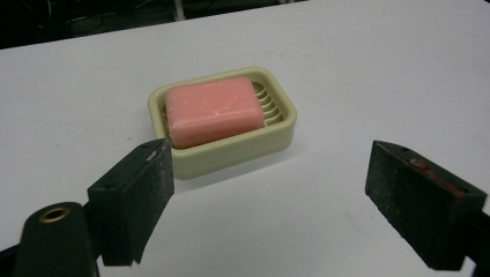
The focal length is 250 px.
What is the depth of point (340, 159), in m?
0.23
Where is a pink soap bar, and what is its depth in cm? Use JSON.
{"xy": [213, 106], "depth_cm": 20.4}
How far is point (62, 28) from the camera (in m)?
1.40
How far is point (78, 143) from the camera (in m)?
0.23
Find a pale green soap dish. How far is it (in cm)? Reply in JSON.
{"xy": [199, 159], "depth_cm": 19.8}
